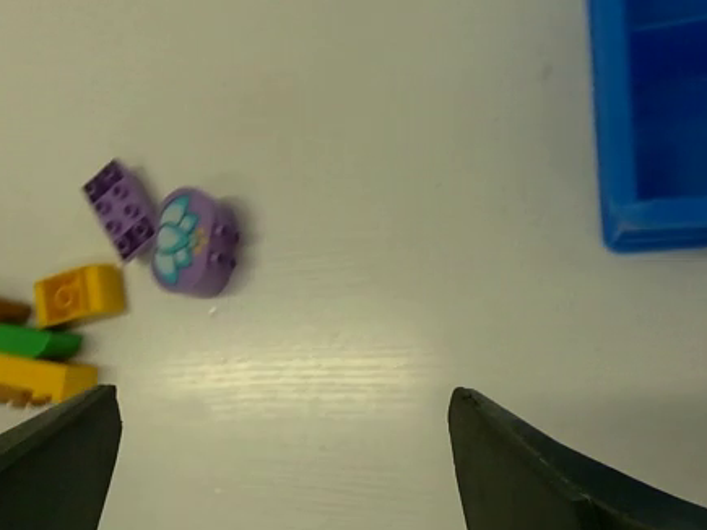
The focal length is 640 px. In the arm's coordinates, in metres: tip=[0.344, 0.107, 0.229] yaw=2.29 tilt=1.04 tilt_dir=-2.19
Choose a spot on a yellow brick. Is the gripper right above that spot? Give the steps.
Yellow brick: pixel (88, 291)
Where the gripper would land: (442, 401)
Gap right in the image ≈ -0.218 m
Gap up in the image ≈ 0.068 m
Image right, in the arm's axes = (cos(yaw), sin(yaw)) = (cos(2.29), sin(2.29)) = (-0.659, 0.752)
Image up, in the arm's axes = (-sin(yaw), cos(yaw)) = (-0.752, -0.659)
Move = gap right × image right + gap up × image up = -0.218 × (-0.659, 0.752) + 0.068 × (-0.752, -0.659) = (0.093, -0.209) m
Target = tip + move = (0.344, 0.107) + (0.093, -0.209) = (0.437, -0.102) m
Distance to move = √(0.093² + (-0.209)²) = 0.229 m
Lined up (within 0.02 m)? 0.229 ≥ 0.02, so no
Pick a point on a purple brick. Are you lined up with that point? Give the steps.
Purple brick: pixel (117, 195)
Where the gripper would land: (442, 401)
Gap right in the image ≈ -0.195 m
Gap up in the image ≈ 0.127 m
Image right, in the arm's axes = (cos(yaw), sin(yaw)) = (cos(2.29), sin(2.29)) = (-0.659, 0.752)
Image up, in the arm's axes = (-sin(yaw), cos(yaw)) = (-0.752, -0.659)
Move = gap right × image right + gap up × image up = -0.195 × (-0.659, 0.752) + 0.127 × (-0.752, -0.659) = (0.033, -0.230) m
Target = tip + move = (0.344, 0.107) + (0.033, -0.230) = (0.377, -0.123) m
Distance to move = √(0.033² + (-0.230)²) = 0.232 m
Lined up (within 0.02 m)? 0.232 ≥ 0.02, so no
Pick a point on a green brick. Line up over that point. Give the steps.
Green brick: pixel (17, 340)
Where the gripper would land: (442, 401)
Gap right in the image ≈ -0.263 m
Gap up in the image ≈ 0.036 m
Image right, in the arm's axes = (cos(yaw), sin(yaw)) = (cos(2.29), sin(2.29)) = (-0.659, 0.752)
Image up, in the arm's axes = (-sin(yaw), cos(yaw)) = (-0.752, -0.659)
Move = gap right × image right + gap up × image up = -0.263 × (-0.659, 0.752) + 0.036 × (-0.752, -0.659) = (0.146, -0.222) m
Target = tip + move = (0.344, 0.107) + (0.146, -0.222) = (0.490, -0.115) m
Distance to move = √(0.146² + (-0.222)²) = 0.266 m
Already lined up (within 0.02 m)? 0.266 ≥ 0.02, so no
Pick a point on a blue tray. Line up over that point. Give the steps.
Blue tray: pixel (706, 31)
Where the gripper would land: (442, 401)
Gap right in the image ≈ 0.126 m
Gap up in the image ≈ 0.159 m
Image right, in the arm's axes = (cos(yaw), sin(yaw)) = (cos(2.29), sin(2.29)) = (-0.659, 0.752)
Image up, in the arm's axes = (-sin(yaw), cos(yaw)) = (-0.752, -0.659)
Move = gap right × image right + gap up × image up = 0.126 × (-0.659, 0.752) + 0.159 × (-0.752, -0.659) = (-0.203, -0.010) m
Target = tip + move = (0.344, 0.107) + (-0.203, -0.010) = (0.141, 0.097) m
Distance to move = √((-0.203)² + (-0.010)²) = 0.203 m
Already lined up (within 0.02 m)? 0.203 ≥ 0.02, so no
